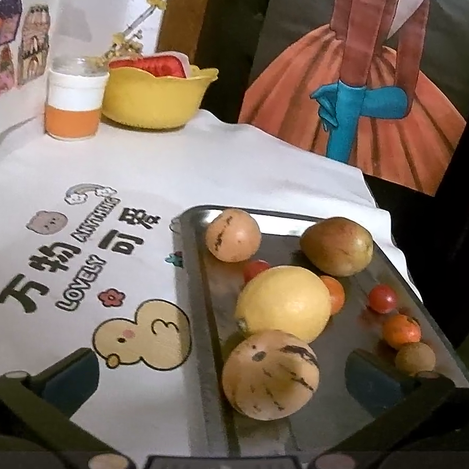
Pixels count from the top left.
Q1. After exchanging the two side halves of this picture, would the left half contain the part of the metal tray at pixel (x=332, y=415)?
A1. yes

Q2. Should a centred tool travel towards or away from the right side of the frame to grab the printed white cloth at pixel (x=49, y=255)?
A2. away from

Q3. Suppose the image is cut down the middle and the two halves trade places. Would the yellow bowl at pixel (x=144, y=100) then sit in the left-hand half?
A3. no

